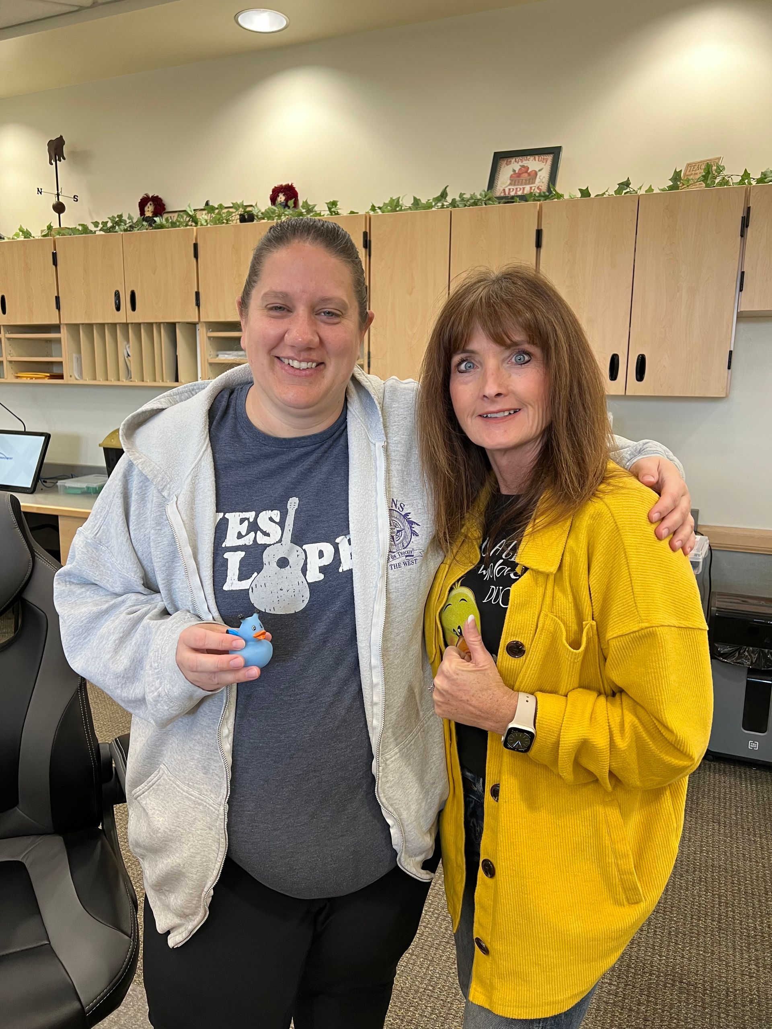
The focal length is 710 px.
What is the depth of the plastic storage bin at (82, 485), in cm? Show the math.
Endpoints: (56, 484), (105, 484)
Real span: about 28.3 cm
Span in pixels = 105 - 56 = 49 px
Distance from the camera = focal length * real span / span in pixels = 710 * 28.3 / 49 = 410.1 cm
